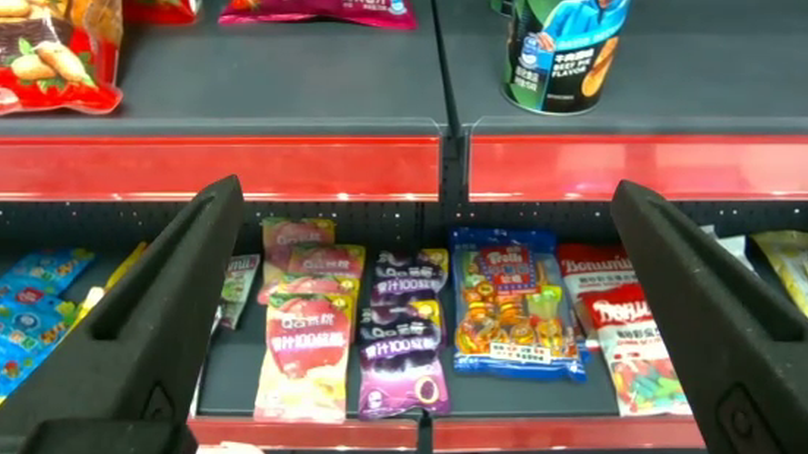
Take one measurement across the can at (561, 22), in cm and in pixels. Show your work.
Real size ≈ 6.1 cm
Edges: (513, 13), (618, 34)
Size in the image = √((618 - 513)² + (34 - 13)²) = 107 px
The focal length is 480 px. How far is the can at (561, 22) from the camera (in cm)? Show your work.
Distance = focal length × real size / size in the image = 480 × 6.1 / 107 = 27.4 cm
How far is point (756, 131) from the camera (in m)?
0.290
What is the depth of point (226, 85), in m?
0.337
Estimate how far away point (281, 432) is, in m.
0.574
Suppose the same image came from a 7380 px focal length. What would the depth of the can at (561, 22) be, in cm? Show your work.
Distance = focal length × real size / size in the image = 7380 × 6.1 / 107 = 420.7 cm
